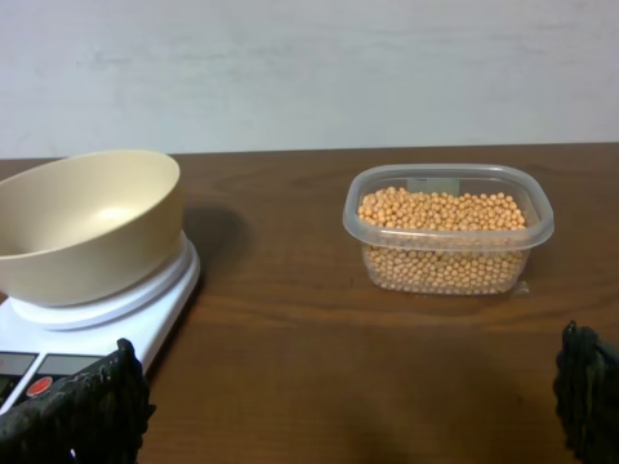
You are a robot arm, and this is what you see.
Input: If this photo were cropped to just its left half, would most of the scale at column 32, row 343 survive the crop?
Output: yes
Input: To reach the scale at column 32, row 343 from the image centre, should the gripper move away from or towards the image's right edge?
Output: away from
